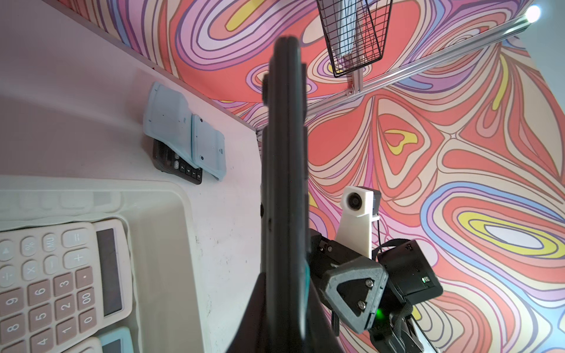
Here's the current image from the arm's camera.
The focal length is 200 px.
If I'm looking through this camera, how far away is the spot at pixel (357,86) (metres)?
approx. 0.75 m
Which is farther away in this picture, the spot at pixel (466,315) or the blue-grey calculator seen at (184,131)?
the spot at pixel (466,315)
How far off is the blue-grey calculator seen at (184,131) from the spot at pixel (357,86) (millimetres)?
approx. 638 mm
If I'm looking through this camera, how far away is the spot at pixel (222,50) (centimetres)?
approx. 50 cm
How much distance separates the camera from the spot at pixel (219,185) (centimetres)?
approx. 55 cm
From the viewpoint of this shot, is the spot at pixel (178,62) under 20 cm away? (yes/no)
no
